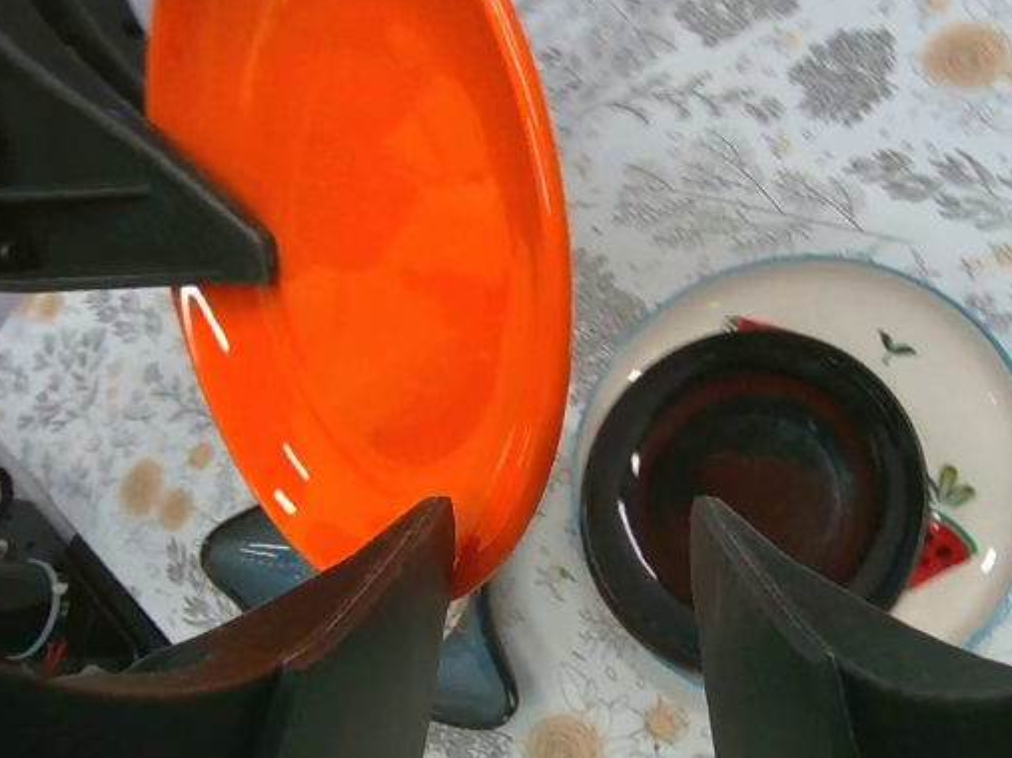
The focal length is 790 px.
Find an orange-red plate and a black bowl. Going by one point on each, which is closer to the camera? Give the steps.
Orange-red plate: at (342, 70), depth: about 16.3 cm
Black bowl: at (771, 423), depth: about 35.0 cm
Compare the depths: 16.3 < 35.0
Closer: orange-red plate
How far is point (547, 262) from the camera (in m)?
0.115
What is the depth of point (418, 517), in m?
0.128
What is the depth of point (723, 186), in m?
0.437
